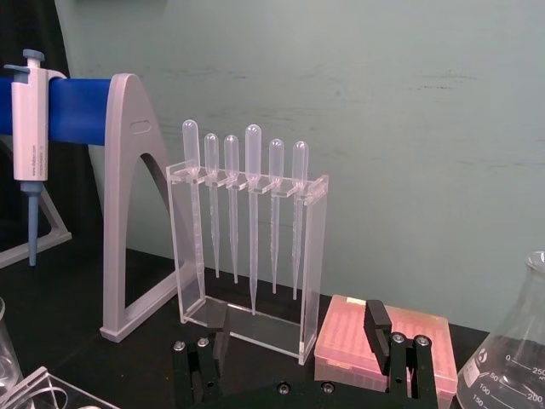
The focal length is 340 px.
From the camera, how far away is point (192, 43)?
70.7 cm

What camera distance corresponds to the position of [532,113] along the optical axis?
523mm

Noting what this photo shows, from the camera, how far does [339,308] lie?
0.341 meters

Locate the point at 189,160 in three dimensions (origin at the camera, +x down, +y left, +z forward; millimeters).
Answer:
(-45, 83, 337)

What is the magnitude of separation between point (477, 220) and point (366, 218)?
0.197 metres

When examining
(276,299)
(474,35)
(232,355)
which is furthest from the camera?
(474,35)

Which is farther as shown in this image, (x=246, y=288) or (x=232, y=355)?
(x=246, y=288)

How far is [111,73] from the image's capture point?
0.808m

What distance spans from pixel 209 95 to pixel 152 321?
506mm

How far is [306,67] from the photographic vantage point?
636 mm

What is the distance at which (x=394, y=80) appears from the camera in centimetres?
58.3

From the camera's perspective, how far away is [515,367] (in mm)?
251

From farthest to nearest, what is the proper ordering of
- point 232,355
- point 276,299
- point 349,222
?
point 349,222, point 276,299, point 232,355

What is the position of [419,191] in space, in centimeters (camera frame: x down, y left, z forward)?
(-2.6, -27.7, 62.8)

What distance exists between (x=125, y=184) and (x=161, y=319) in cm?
17.3

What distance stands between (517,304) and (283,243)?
1.815ft

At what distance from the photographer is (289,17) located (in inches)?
24.33

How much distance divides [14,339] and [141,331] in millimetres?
143

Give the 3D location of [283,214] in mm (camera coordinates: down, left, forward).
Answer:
(21, -27, 756)

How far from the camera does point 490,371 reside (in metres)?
0.264

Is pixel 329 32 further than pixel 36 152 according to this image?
Yes

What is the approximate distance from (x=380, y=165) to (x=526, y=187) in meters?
0.241

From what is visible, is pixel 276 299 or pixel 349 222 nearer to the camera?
pixel 276 299
